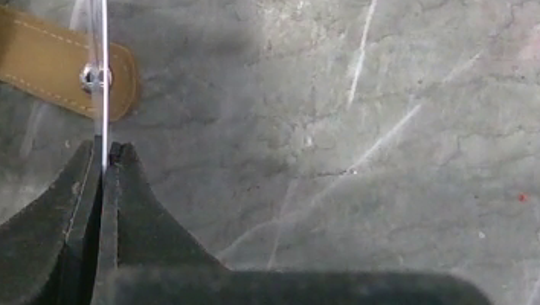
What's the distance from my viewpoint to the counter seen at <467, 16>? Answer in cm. Roughly 15.0 cm.
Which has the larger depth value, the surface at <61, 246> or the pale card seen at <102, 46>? The pale card seen at <102, 46>.
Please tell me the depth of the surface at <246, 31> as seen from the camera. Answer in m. Roughly 0.163 m.
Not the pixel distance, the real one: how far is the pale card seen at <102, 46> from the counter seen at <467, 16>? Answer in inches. Roughly 3.4 in.
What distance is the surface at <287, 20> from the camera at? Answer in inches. Roughly 6.3 in.
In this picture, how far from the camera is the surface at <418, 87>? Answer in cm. Roughly 15.5 cm.
